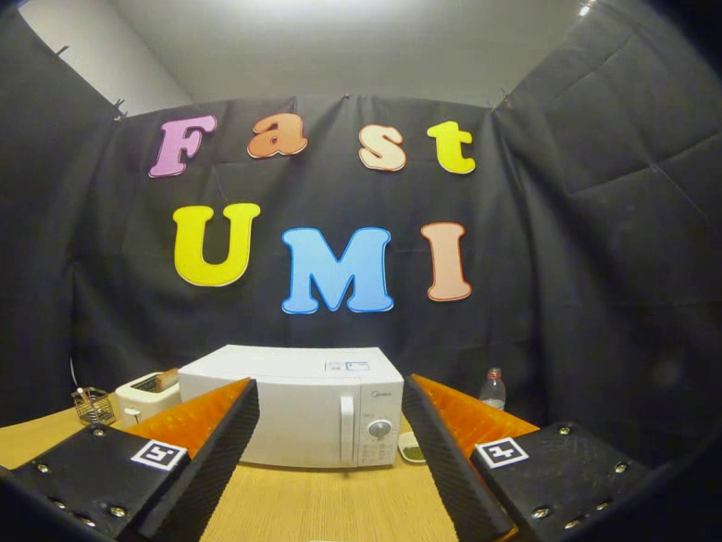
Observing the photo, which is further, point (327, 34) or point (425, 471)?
point (327, 34)

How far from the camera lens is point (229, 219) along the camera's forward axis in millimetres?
929

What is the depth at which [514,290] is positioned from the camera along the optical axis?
95.1 cm

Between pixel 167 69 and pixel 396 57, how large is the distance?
2.144 metres

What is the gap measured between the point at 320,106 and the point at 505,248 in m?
0.957

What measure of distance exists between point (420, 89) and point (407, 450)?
2.781m

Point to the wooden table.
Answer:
(280, 509)

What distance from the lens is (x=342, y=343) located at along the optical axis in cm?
91.9

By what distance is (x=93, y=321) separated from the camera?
0.753 metres

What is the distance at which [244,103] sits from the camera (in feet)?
3.399

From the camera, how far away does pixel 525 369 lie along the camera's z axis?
0.882m

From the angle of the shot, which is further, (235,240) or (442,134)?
(442,134)

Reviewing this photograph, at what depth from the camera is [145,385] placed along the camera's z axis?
500mm

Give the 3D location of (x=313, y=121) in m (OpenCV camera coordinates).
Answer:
(-0.175, -0.666, 1.040)

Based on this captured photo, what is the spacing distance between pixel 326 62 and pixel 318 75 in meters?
0.171

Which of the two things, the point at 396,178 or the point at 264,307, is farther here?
the point at 396,178

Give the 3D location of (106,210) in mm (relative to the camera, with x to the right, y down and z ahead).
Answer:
(-952, -255, 825)

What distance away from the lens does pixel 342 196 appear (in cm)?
99.0
